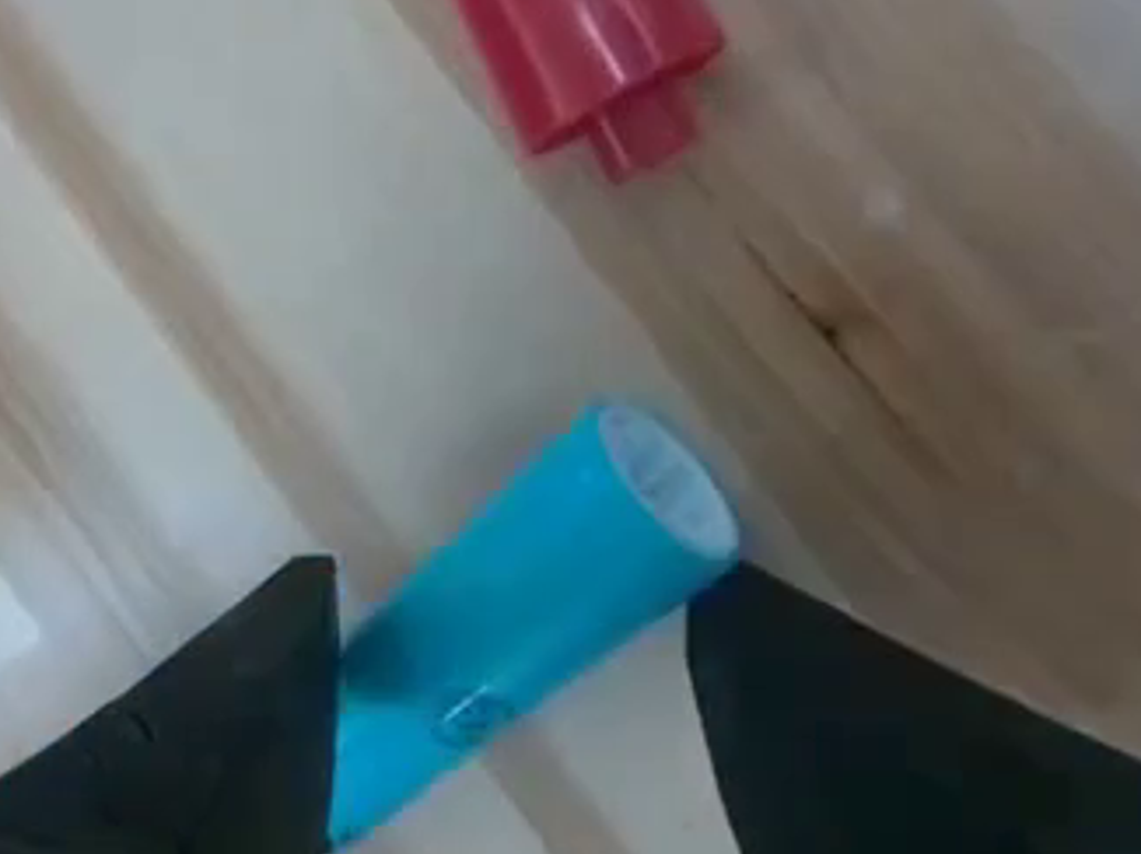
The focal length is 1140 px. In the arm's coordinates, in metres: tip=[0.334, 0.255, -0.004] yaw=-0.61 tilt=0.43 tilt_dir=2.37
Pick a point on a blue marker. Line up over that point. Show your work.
Blue marker: pixel (600, 537)
Going straight down, the gripper lands at: (520, 594)
Gap right in the picture ≈ 0.009 m
Gap up in the picture ≈ 0.011 m
Picture right, in the arm's axes = (cos(yaw), sin(yaw)) = (cos(-0.61), sin(-0.61)) = (0.820, -0.573)
Picture up, in the arm's axes = (-sin(yaw), cos(yaw)) = (0.573, 0.820)
Move = gap right × picture right + gap up × picture up = 0.009 × (0.820, -0.573) + 0.011 × (0.573, 0.820) = (0.014, 0.004) m
Goal = tip + move = (0.334, 0.255) + (0.014, 0.004) = (0.348, 0.259) m
Distance to move = √(0.014² + 0.004²) = 0.015 m
Lined up before moving (within 0.02 m)? 0.015 < 0.02, so yes
